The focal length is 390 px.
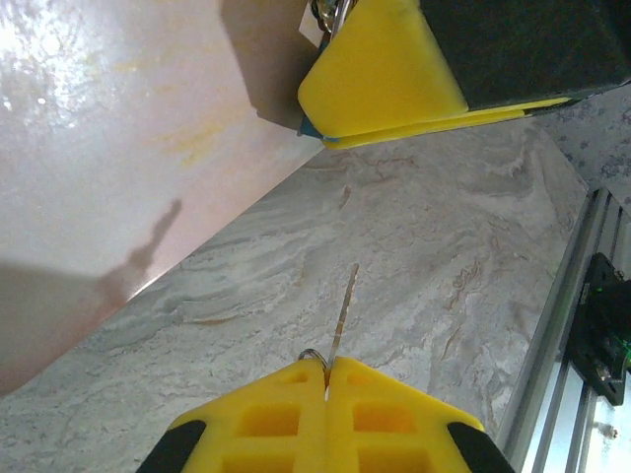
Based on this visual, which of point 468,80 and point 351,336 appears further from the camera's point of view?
point 351,336

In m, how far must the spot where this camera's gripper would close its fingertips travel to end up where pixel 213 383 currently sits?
0.11

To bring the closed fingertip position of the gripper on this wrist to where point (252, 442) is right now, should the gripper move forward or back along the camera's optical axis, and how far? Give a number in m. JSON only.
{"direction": "back", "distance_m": 0.034}

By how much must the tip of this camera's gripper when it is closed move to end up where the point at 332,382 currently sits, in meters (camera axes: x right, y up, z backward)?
(0.001, 0.006, 0.016)

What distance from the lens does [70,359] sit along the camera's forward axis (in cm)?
15.8

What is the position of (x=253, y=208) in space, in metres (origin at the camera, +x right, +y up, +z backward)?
(-0.041, 0.018, -0.241)

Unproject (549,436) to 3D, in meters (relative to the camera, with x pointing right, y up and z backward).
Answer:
(0.178, -0.154, -0.296)

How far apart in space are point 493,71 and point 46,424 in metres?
0.19

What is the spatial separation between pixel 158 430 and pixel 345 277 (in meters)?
0.14

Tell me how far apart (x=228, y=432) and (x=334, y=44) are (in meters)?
0.09

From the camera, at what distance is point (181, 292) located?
194 millimetres

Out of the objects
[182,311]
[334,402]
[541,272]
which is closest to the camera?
[334,402]

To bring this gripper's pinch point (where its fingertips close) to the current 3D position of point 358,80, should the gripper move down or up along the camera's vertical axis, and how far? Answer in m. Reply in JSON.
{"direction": "up", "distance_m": 0.073}

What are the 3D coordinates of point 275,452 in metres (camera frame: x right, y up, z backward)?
(-0.007, -0.033, -0.058)

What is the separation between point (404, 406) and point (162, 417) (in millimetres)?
137

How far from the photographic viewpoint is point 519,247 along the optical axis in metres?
0.39

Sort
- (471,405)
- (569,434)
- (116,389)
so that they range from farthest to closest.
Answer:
(569,434) > (471,405) > (116,389)

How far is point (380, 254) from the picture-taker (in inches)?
11.08

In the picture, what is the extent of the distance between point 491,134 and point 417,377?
35.1 cm

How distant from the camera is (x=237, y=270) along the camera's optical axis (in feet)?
0.71

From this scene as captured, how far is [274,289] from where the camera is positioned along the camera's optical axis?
22.3 cm

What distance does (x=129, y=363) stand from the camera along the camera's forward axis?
0.17 meters

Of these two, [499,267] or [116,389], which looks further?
[499,267]

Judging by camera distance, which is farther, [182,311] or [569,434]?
[569,434]

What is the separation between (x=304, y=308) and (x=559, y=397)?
0.823ft

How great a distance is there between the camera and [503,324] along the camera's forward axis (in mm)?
325

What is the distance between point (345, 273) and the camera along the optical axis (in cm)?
25.7
